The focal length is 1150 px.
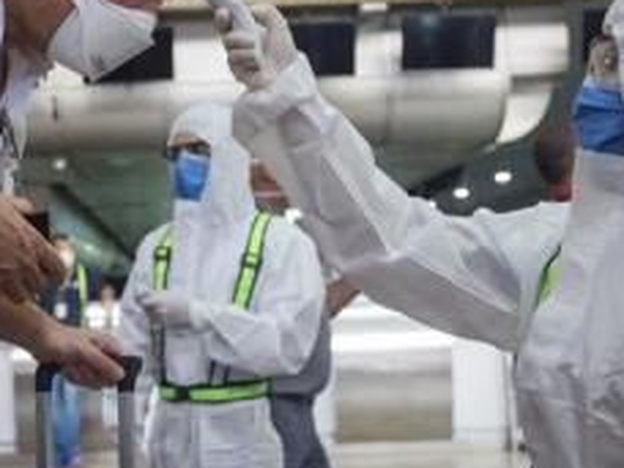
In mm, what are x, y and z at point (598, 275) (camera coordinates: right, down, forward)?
(339, 50, 1431)

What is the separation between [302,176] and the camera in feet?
5.39

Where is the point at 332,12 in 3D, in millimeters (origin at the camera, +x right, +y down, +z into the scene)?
(133, -1538, 8101)

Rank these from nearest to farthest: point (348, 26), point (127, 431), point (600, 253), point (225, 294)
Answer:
1. point (600, 253)
2. point (127, 431)
3. point (225, 294)
4. point (348, 26)

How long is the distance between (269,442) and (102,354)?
5.78 ft

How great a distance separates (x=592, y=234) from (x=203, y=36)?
689 centimetres

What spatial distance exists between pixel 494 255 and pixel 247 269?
1.72 meters

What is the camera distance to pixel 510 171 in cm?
1650

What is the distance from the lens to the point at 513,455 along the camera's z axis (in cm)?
834

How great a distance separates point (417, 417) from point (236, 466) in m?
5.88

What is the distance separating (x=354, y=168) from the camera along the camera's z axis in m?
1.64

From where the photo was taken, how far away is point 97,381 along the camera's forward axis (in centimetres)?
155

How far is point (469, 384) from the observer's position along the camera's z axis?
9.01m

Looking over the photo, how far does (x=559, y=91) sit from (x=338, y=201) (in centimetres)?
862

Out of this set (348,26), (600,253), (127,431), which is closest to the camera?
(600,253)

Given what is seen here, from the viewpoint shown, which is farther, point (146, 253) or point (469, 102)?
point (469, 102)

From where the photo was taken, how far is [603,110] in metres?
1.49

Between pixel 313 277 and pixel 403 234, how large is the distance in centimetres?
178

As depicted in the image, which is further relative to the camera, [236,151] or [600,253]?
[236,151]

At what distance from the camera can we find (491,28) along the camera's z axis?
8004mm

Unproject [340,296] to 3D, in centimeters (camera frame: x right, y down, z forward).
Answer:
(10, 23, 428)

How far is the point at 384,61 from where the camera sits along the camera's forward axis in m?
8.05
